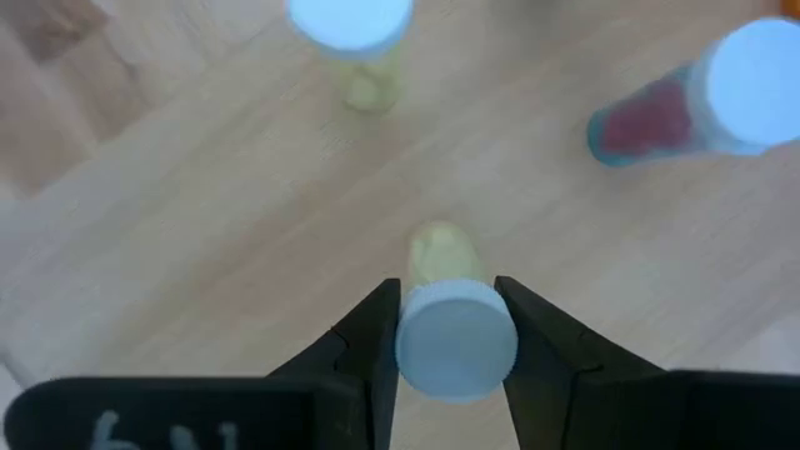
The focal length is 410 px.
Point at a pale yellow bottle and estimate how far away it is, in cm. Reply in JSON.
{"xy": [446, 318], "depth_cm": 8.0}
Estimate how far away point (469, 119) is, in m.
0.144
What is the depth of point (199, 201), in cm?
14.4
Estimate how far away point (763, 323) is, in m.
0.147
